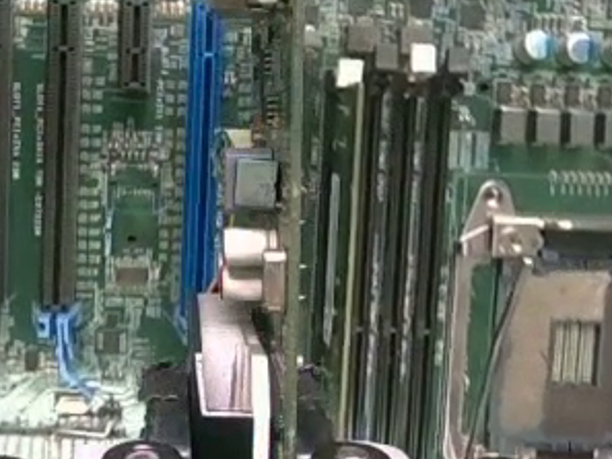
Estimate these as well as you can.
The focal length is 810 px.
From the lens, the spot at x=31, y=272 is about 23 cm away.
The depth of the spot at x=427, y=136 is 24 cm.
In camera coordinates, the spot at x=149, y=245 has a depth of 24 cm.
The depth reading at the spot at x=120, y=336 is 24 cm.
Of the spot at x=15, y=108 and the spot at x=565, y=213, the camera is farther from the spot at x=565, y=213.
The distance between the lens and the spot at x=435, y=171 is 25 cm.
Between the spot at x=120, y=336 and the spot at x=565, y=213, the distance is 14 cm.
